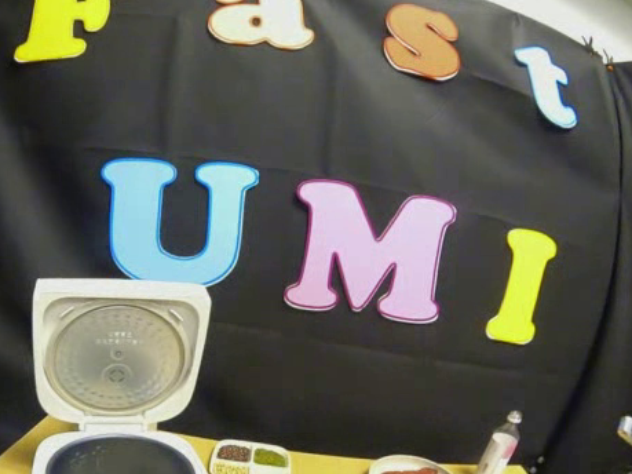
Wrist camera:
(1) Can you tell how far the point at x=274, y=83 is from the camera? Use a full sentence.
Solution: Relative to the camera, the point at x=274, y=83 sits at a depth of 0.923 metres.
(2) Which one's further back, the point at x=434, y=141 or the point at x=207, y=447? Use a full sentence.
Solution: Out of the point at x=434, y=141 and the point at x=207, y=447, the one further from the camera is the point at x=434, y=141.
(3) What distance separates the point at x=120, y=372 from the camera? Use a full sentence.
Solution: The camera sees the point at x=120, y=372 at a depth of 0.539 metres.
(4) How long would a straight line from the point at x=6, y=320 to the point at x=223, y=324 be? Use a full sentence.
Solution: As the crow flies, the point at x=6, y=320 to the point at x=223, y=324 is 0.513 metres.
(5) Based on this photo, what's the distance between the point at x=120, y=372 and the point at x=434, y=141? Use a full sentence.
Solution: In the real scene, the point at x=120, y=372 and the point at x=434, y=141 are separated by 0.840 metres, point to point.
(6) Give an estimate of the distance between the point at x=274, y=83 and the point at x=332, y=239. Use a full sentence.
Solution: The vector from the point at x=274, y=83 to the point at x=332, y=239 has a length of 0.397 metres.
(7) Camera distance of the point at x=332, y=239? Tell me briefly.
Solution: The depth of the point at x=332, y=239 is 0.941 metres.
